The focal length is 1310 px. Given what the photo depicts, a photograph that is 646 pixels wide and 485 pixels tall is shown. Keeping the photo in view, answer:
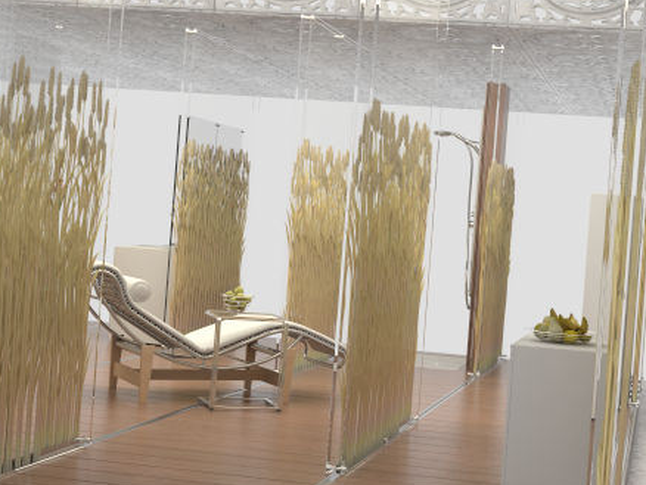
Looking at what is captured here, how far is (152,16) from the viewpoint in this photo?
11.5 m

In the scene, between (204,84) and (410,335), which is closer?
(410,335)

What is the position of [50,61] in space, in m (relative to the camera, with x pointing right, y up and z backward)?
(-1.14, 0.76, -5.61)

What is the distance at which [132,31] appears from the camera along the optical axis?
12.6 metres

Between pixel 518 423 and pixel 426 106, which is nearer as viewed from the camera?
pixel 518 423

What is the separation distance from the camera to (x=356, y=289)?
5916 mm

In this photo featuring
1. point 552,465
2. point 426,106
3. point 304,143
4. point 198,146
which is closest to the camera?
point 552,465

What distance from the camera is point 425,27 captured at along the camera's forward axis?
22.9 ft

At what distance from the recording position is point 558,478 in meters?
4.91

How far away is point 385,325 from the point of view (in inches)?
258

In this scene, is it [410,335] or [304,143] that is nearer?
[410,335]

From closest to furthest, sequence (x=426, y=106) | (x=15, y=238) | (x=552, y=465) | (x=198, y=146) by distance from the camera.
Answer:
(x=552, y=465) < (x=15, y=238) < (x=426, y=106) < (x=198, y=146)

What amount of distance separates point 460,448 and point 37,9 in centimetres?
311

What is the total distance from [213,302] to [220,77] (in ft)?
6.45

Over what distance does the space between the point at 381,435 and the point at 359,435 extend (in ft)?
1.69

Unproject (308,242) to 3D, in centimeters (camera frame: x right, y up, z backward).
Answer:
(-10, 0, -976)

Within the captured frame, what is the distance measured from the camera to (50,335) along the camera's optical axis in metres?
5.82

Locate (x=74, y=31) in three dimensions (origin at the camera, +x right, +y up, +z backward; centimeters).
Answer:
(-108, 92, -580)

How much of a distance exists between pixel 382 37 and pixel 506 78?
15.0 feet

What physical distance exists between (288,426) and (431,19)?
2.37 m

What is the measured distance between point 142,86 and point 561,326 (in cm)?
1393

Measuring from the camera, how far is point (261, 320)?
772 cm

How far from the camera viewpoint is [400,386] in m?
7.06
